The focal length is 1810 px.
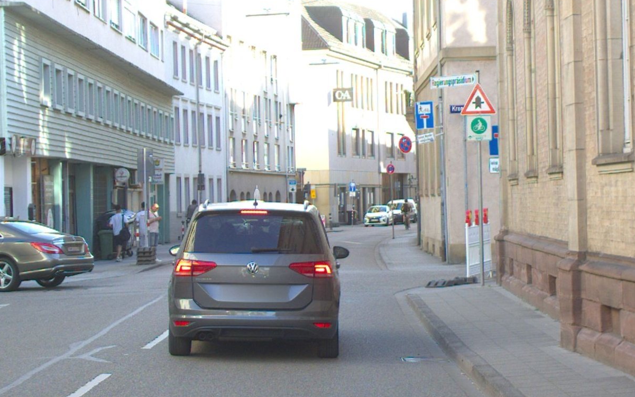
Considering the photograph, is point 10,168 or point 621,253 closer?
point 621,253

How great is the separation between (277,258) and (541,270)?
28.9ft

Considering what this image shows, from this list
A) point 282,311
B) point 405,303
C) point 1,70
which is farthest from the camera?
point 1,70

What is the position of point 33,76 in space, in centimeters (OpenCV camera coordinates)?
(-684, -293, 4351)

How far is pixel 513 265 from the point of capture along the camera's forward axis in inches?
1174

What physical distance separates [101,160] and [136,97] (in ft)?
17.8

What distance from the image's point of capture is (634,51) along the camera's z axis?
1636cm

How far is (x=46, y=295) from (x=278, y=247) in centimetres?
1394

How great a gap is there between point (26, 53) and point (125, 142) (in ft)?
52.3

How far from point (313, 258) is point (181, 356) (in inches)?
75.7

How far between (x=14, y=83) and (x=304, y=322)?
25867 mm

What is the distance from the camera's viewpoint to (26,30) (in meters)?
42.8

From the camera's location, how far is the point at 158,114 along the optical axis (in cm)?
6766

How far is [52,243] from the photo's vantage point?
33.8 meters

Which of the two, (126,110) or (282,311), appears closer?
(282,311)

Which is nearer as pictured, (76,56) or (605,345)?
(605,345)

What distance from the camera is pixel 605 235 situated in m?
17.1

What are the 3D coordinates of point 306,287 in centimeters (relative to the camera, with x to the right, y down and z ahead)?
(-11, 87, 1788)

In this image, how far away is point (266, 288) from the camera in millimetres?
17834

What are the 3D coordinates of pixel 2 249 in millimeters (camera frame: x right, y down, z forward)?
(-5989, 956, 34369)

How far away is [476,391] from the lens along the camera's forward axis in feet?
50.7

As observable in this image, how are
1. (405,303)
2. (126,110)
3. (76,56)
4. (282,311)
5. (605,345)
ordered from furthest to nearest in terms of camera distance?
1. (126,110)
2. (76,56)
3. (405,303)
4. (282,311)
5. (605,345)

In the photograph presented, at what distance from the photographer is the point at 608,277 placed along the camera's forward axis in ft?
53.9
